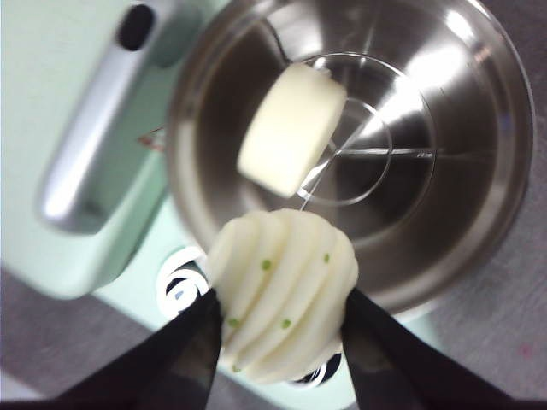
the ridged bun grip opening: 1.6 inches
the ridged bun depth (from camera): 4.3 inches
